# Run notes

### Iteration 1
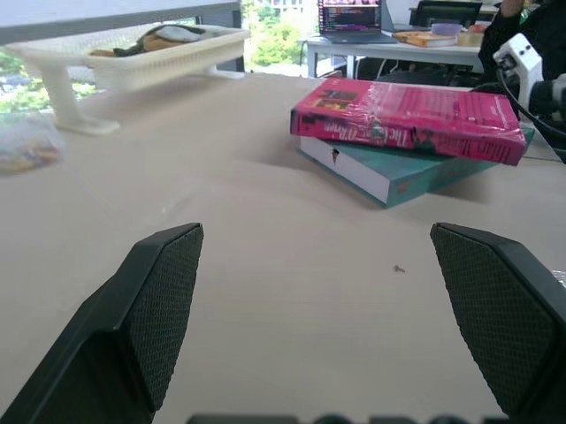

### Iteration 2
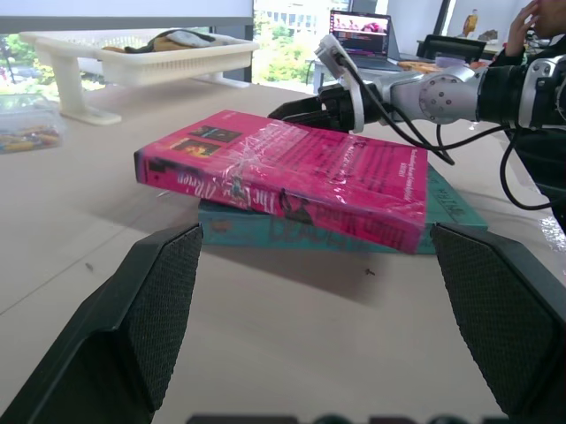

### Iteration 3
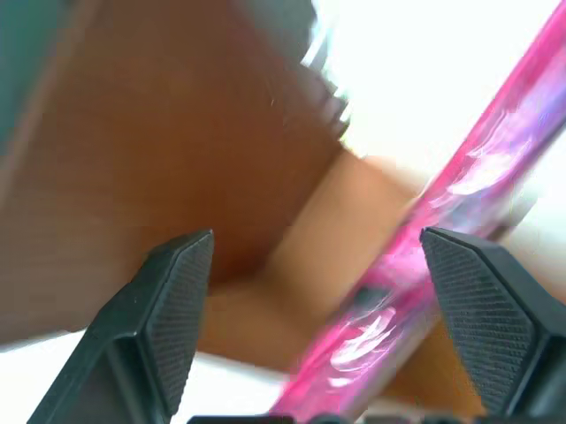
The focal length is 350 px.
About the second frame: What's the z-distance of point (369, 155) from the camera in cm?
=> 30.9 centimeters
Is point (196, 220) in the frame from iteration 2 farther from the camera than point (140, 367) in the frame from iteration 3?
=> yes
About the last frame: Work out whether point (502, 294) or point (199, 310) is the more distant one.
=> point (199, 310)
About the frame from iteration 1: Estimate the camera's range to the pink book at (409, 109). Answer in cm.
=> 37.5 centimeters
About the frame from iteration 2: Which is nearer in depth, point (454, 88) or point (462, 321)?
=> point (462, 321)
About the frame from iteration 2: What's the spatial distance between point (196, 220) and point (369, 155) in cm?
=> 16.3 centimeters
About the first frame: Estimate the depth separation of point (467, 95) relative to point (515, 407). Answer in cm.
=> 35.1 centimeters
